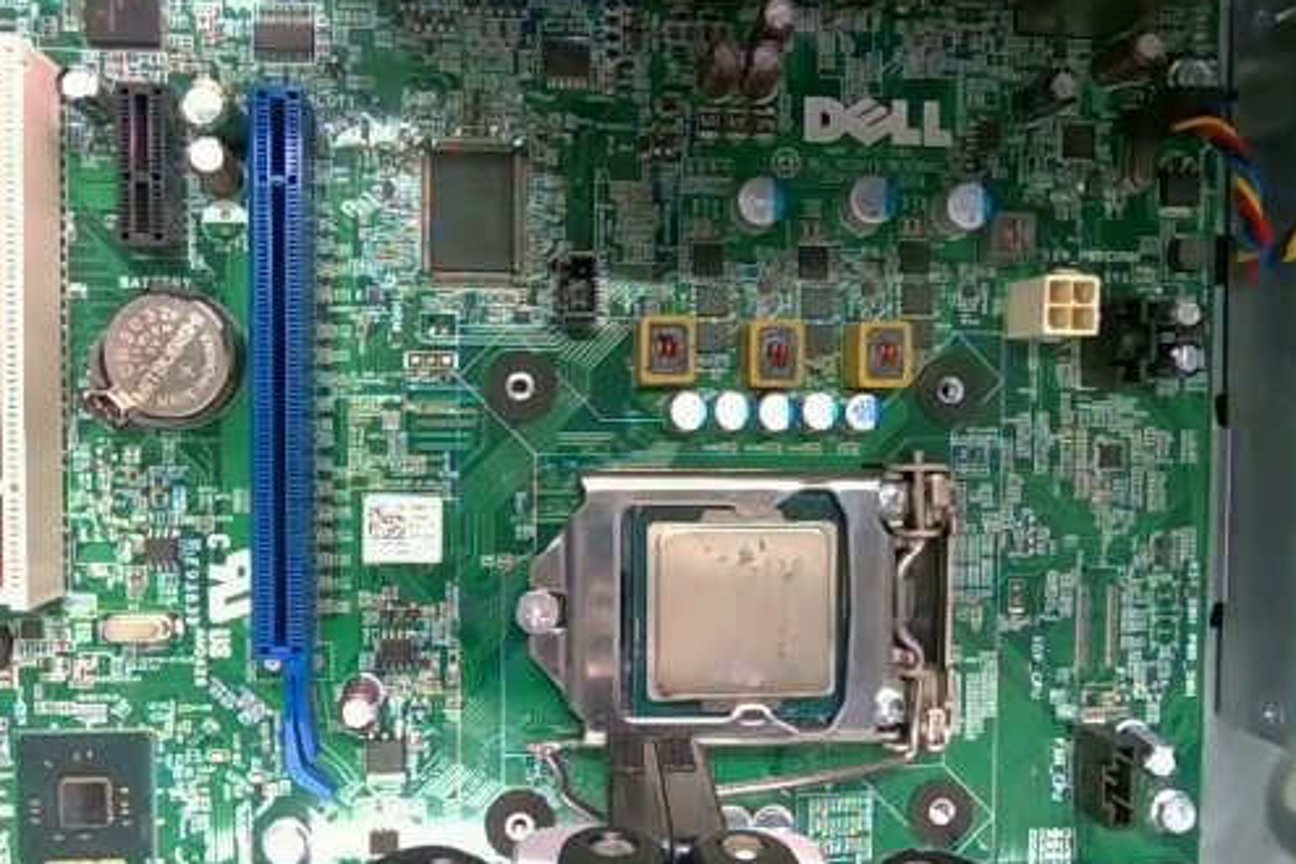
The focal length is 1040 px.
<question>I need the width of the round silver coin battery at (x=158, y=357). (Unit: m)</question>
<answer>I'd estimate 0.024 metres.</answer>
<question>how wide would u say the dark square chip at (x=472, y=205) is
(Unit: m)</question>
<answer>It's about 0.017 metres across.</answer>
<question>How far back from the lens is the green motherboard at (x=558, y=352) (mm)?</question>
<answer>Around 177 millimetres.</answer>
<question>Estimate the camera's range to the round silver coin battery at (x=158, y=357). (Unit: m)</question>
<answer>Close to 0.165 metres.</answer>
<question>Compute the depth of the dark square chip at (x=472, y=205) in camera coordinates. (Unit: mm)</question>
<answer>Around 174 millimetres.</answer>
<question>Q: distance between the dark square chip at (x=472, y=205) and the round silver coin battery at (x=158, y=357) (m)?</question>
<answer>Around 0.056 metres, point to point.</answer>
